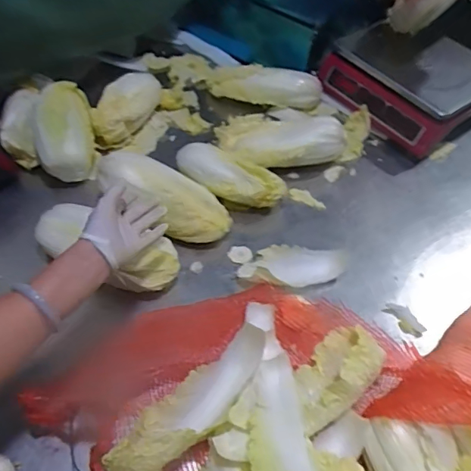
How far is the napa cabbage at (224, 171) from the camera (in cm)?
85.0
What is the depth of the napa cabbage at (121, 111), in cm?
95.7
